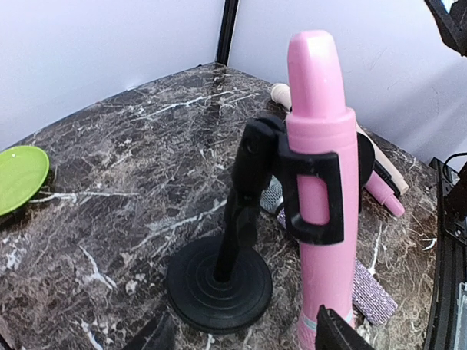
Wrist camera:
**Question:** Tapping the pink microphone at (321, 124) on its left edge sends it which way, toward the centre or away from the centre of the image?
**Answer:** away from the centre

**Question:** To slide the pink microphone to the nearest side edge of the photo, which way should it move, left or right?
**Answer:** right

